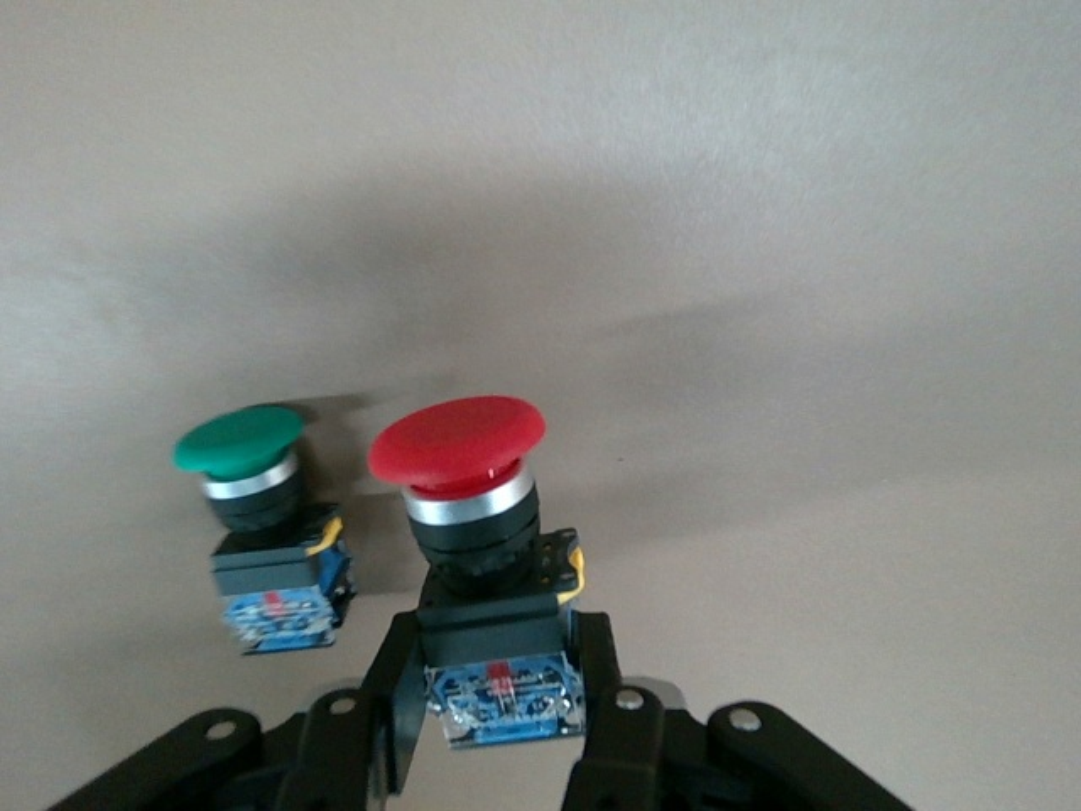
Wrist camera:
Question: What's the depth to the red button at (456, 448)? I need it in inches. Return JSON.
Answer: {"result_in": 5}

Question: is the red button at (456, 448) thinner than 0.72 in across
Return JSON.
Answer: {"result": false}

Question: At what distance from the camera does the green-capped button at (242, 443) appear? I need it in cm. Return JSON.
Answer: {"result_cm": 20}

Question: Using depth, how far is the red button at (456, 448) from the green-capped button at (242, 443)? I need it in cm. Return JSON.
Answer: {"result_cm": 10}

